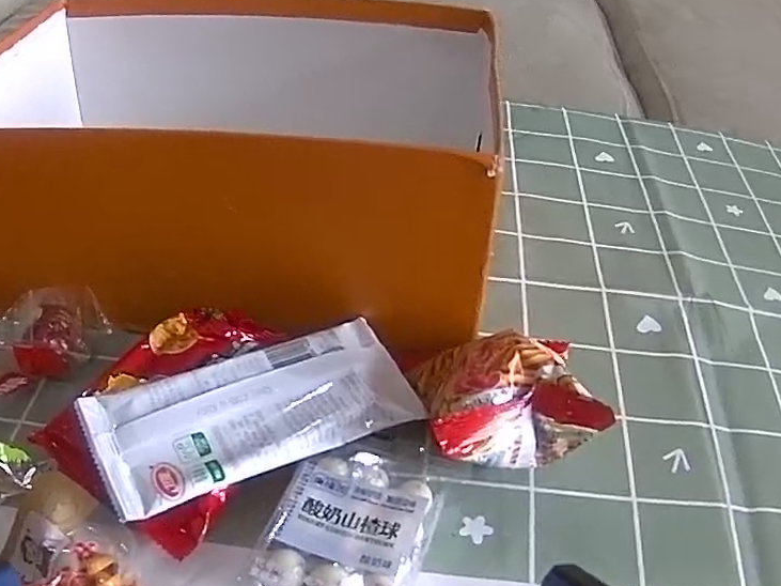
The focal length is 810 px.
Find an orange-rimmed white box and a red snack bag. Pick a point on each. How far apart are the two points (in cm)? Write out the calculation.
Orange-rimmed white box: pixel (297, 163), depth ≈ 32.2 cm
Red snack bag: pixel (505, 404), depth ≈ 29.9 cm
Difference in the image plane ≈ 12.6 cm
Depth difference = 32.2 - 29.9 = 2.3 cm
Straight-line distance = √(difference in the image plane² + depth difference²) = √(12.6² + 2.3²) = 12.8 cm
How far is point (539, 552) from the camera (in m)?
0.31
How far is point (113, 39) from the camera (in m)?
0.51
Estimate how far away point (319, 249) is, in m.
0.35
